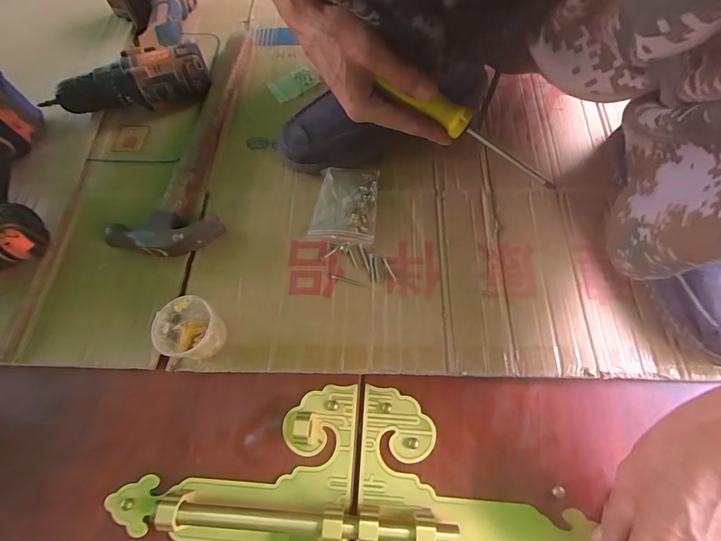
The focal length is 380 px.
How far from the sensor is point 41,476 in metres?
0.309

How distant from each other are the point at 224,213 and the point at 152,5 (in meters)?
0.331

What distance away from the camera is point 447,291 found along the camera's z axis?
36.4 cm

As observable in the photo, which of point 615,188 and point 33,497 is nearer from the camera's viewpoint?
point 33,497

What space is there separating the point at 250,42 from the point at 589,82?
17.48 inches

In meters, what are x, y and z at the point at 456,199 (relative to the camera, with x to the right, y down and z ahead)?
(0.104, -0.077, 0.408)

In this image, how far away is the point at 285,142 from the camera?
1.365 feet

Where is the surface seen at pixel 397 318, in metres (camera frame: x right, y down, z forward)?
(0.035, 0.045, 0.353)

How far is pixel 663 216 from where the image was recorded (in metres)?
0.248

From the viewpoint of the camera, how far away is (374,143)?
0.428 m

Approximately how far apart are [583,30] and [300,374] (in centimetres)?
34.1

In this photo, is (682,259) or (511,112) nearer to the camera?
(682,259)

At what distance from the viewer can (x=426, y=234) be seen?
391 mm

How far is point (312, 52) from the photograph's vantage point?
0.310 m

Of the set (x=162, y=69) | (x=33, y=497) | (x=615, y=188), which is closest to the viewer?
(x=33, y=497)

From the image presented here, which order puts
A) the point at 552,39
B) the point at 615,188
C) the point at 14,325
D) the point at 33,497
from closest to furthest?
the point at 552,39 → the point at 33,497 → the point at 14,325 → the point at 615,188

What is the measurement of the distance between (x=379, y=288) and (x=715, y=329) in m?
0.276

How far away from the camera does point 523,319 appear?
350 mm

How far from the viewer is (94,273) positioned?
383mm

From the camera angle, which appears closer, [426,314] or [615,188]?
[426,314]

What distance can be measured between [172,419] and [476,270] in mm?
309

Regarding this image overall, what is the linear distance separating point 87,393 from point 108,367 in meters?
0.028

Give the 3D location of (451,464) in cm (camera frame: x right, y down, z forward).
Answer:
(7.5, 15.9, 30.8)
